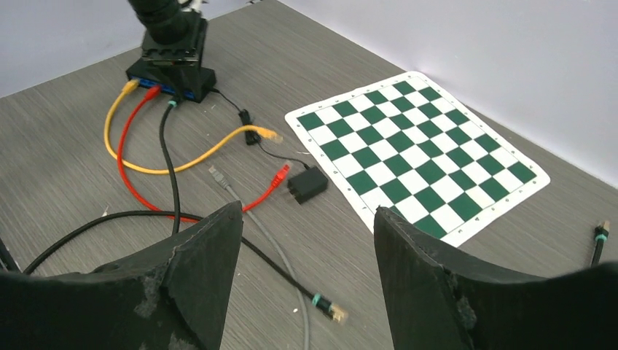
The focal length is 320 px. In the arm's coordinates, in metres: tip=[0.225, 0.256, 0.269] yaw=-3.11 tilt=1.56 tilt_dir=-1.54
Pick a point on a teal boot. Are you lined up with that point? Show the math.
Teal boot: at (329, 309)
Spot straight below the gripper: (291, 336)
Error right in the image ≈ 0.043 m
Error up in the image ≈ 0.030 m
Image right, in the arm's axes = (cos(yaw), sin(yaw)) = (cos(-3.11), sin(-3.11)) = (-1.000, -0.032)
Image up, in the arm's axes = (-sin(yaw), cos(yaw)) = (0.032, -1.000)
Move = error right · image right + error up · image up = 0.043 · (-1.000, -0.032) + 0.030 · (0.032, -1.000) = (-0.042, -0.031) m
Goal = tip + move = (0.225, 0.256) + (-0.042, -0.031) = (0.183, 0.225) m
Length of the move = √((-0.042)² + (-0.031)²) = 0.052 m
Lined up (within 0.02 m)? 0.052 ≥ 0.02, so no
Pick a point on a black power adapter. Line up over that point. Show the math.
Black power adapter: at (306, 184)
Spot straight below the gripper: (291, 336)
Error right in the image ≈ 0.013 m
Error up in the image ≈ 0.193 m
Image right, in the arm's axes = (cos(yaw), sin(yaw)) = (cos(-3.11), sin(-3.11)) = (-1.000, -0.032)
Image up, in the arm's axes = (-sin(yaw), cos(yaw)) = (0.032, -1.000)
Move = error right · image right + error up · image up = 0.013 · (-1.000, -0.032) + 0.193 · (0.032, -1.000) = (-0.007, -0.193) m
Goal = tip + move = (0.225, 0.256) + (-0.007, -0.193) = (0.218, 0.063) m
Length of the move = √((-0.007)² + (-0.193)²) = 0.193 m
Lined up before moving (within 0.02 m)? 0.193 ≥ 0.02, so no
